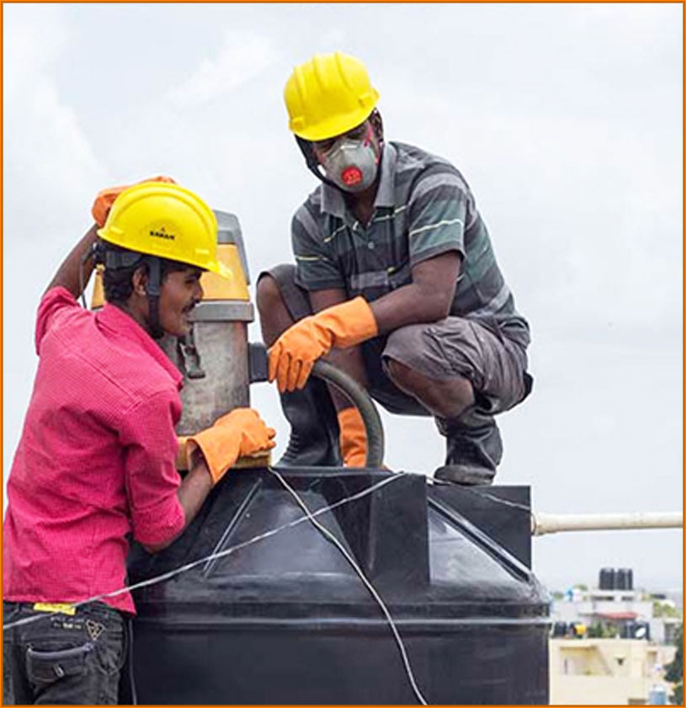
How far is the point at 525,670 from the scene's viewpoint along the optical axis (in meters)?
5.68

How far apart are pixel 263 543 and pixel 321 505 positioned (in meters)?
0.21

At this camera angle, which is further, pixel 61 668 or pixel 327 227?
pixel 327 227

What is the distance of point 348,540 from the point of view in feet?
18.4

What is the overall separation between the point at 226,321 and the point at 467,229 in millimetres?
918

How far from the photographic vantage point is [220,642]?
541 cm

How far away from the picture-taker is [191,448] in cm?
553

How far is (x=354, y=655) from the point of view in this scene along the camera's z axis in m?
5.41

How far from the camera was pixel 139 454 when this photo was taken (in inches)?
201

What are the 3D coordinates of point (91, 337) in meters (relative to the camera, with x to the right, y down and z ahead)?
(-0.65, -0.04, 5.25)

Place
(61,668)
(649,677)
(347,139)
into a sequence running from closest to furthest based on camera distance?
1. (61,668)
2. (347,139)
3. (649,677)

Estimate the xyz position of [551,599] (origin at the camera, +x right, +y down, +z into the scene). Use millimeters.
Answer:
(619, 729, 6020)

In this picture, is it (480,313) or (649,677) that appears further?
(649,677)

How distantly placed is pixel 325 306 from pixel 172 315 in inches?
41.2

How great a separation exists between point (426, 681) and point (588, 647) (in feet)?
93.1

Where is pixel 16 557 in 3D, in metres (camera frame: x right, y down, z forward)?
(-0.84, 0.52, 5.21)

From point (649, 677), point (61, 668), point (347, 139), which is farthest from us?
point (649, 677)

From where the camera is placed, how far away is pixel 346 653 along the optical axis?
5402 millimetres

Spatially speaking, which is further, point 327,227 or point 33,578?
point 327,227

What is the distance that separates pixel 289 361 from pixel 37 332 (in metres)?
0.72

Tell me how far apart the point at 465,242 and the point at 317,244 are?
476 mm

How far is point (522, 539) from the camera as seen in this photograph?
6.03 m

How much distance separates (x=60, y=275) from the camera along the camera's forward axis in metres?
5.89
